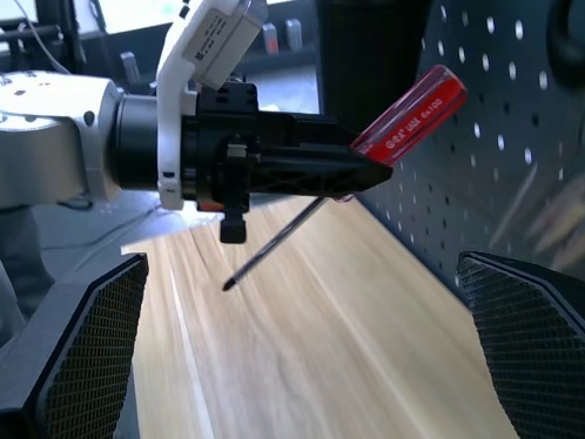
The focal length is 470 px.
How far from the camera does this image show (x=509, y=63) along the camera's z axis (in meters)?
0.284

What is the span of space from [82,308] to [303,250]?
0.427 metres

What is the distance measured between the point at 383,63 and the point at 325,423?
244 millimetres

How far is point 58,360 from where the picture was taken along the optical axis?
2.42 inches

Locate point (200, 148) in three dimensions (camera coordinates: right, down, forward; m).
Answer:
(-0.042, -0.032, 0.207)

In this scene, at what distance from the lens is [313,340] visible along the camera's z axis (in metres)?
0.392

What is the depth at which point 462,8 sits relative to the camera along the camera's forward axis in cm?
30.7

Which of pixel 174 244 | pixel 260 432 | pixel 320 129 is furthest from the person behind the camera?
pixel 174 244

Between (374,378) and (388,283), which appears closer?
(374,378)

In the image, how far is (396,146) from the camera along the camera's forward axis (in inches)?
9.01

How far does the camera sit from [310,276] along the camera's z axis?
0.461 metres

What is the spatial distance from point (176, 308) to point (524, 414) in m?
0.391

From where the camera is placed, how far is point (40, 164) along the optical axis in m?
0.200

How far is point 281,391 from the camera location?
354 millimetres

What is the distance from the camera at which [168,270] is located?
1.597ft

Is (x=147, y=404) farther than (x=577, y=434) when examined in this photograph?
Yes

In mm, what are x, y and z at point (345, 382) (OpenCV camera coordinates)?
(40, 124, 355)

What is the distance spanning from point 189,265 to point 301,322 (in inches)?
5.85

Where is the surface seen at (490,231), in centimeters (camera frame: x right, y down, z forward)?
(14.4, 0.9, 35.0)

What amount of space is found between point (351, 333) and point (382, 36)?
0.236 meters

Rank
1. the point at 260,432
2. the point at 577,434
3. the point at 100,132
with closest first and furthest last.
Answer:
1. the point at 577,434
2. the point at 100,132
3. the point at 260,432

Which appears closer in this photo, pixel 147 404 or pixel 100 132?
pixel 100 132

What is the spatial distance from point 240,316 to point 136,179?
0.774 ft
